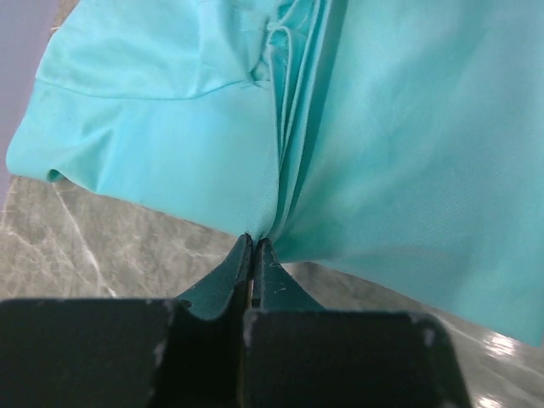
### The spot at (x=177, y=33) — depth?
24.2 centimeters, roughly.

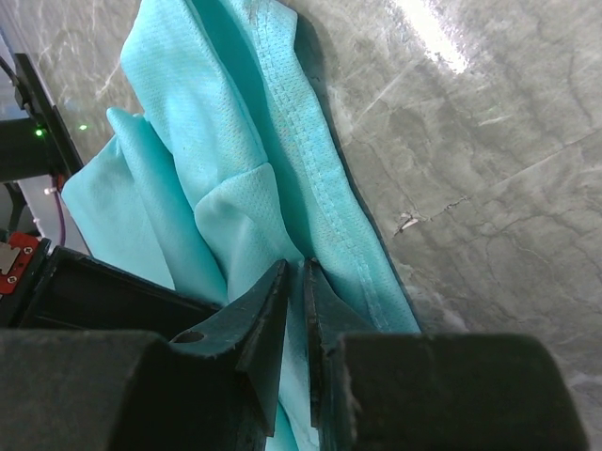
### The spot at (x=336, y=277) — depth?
13.4 centimeters, roughly.

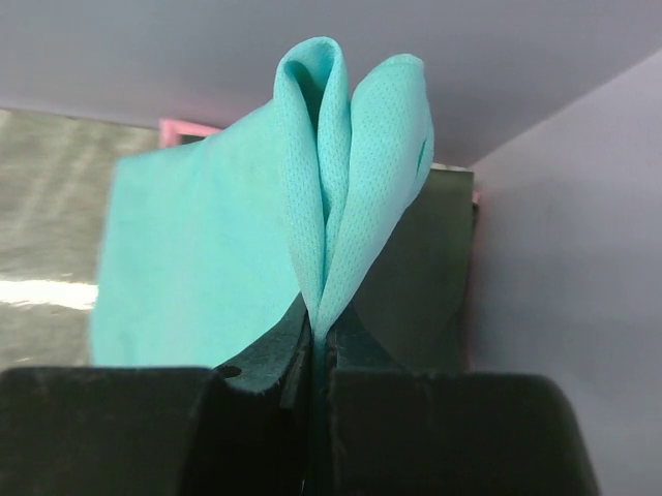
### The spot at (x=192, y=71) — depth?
23.5 centimeters, roughly.

